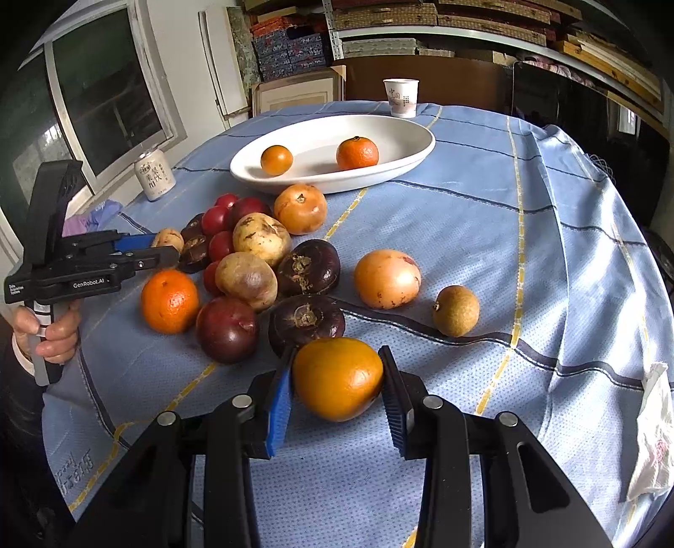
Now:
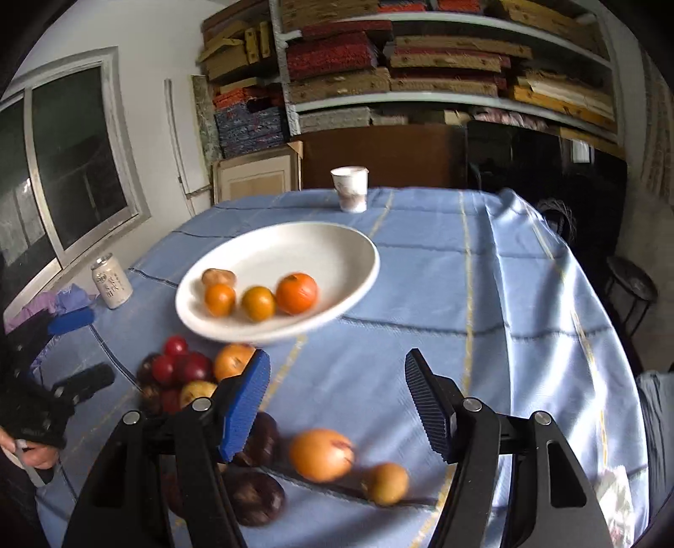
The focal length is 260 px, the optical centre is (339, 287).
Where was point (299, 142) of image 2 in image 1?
[343, 66]
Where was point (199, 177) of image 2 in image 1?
[237, 99]
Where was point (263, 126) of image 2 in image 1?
[304, 51]
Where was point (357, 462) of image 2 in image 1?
[423, 294]
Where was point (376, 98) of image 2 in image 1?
[423, 30]
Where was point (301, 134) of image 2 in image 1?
[345, 59]
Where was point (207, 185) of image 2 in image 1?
[246, 107]
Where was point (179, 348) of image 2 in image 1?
[231, 204]
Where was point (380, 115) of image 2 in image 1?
[426, 47]
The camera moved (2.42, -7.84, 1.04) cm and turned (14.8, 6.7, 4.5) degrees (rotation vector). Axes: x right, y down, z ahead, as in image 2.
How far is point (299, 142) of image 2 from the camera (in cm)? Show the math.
Same point in image 1: (343, 66)
Lens distortion: too large to triangulate
Depth ~ 125.7 cm
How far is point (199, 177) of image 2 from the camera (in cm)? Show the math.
Same point in image 1: (237, 99)
Lens distortion: too large to triangulate
Depth ~ 143.3 cm
